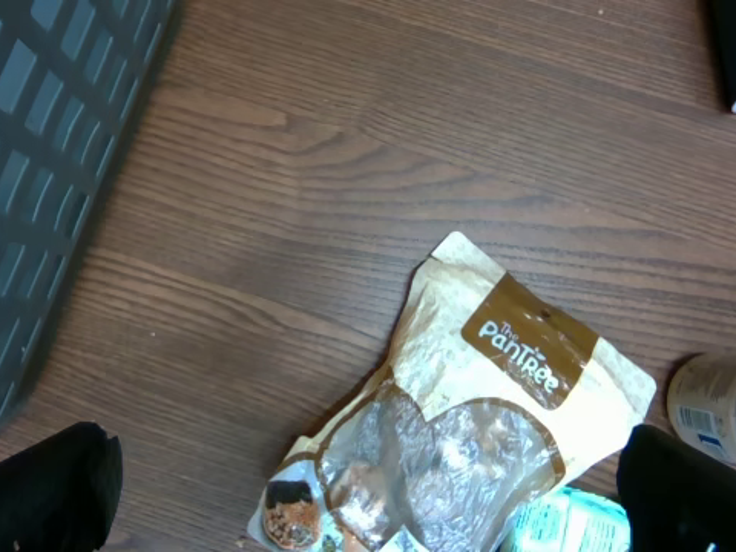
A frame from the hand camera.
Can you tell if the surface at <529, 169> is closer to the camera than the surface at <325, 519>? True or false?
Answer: False.
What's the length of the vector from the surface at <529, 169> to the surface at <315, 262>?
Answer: 0.16 m.
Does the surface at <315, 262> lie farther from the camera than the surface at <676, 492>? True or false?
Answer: True.
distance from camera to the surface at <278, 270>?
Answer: 0.32 m.
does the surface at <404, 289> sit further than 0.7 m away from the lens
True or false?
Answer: False.
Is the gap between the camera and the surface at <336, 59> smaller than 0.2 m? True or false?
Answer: False.
